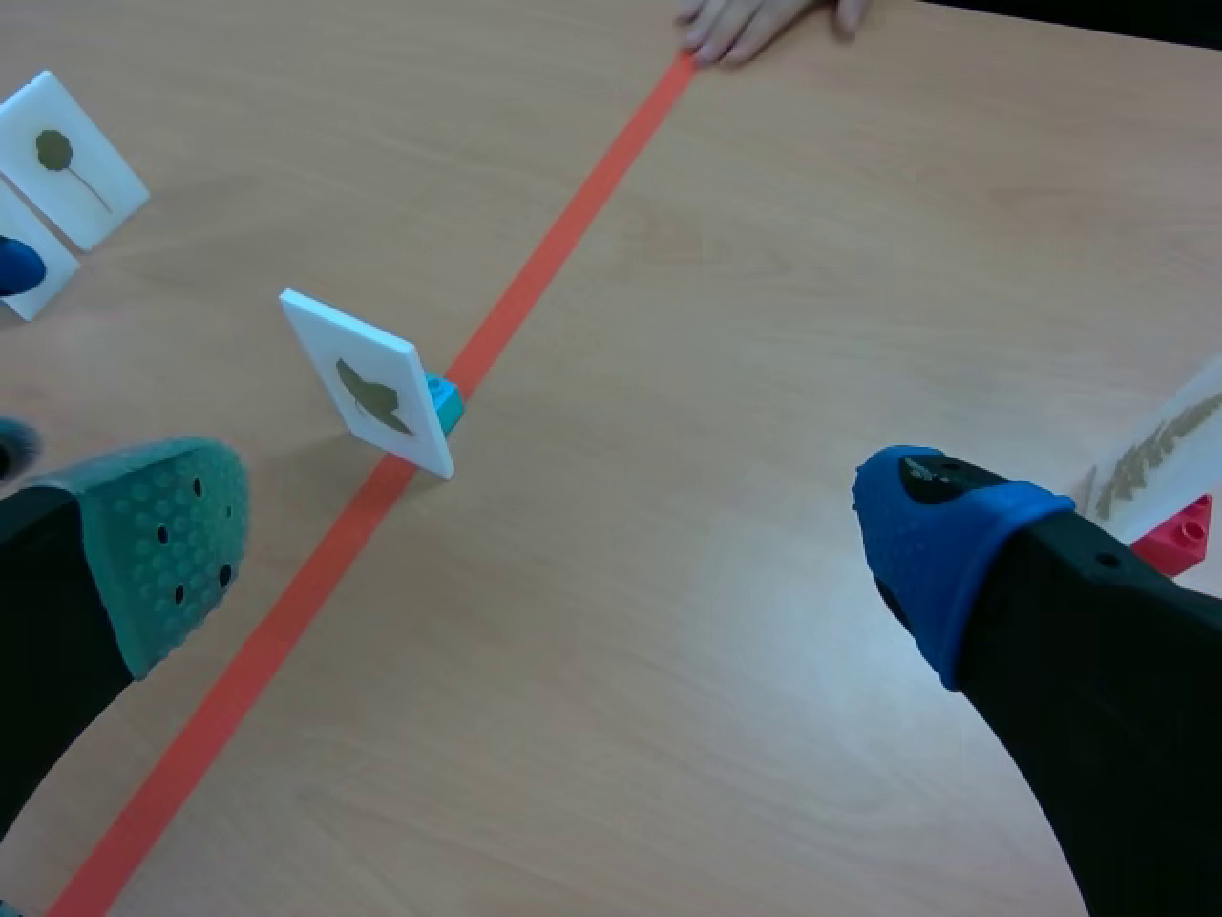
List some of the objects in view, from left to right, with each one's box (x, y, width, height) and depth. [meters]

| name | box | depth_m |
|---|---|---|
| red tape strip | [48, 57, 645, 860] | 0.278 |
| teal toy block | [426, 373, 38, 63] | 0.363 |
| red toy block | [1132, 495, 80, 82] | 0.297 |

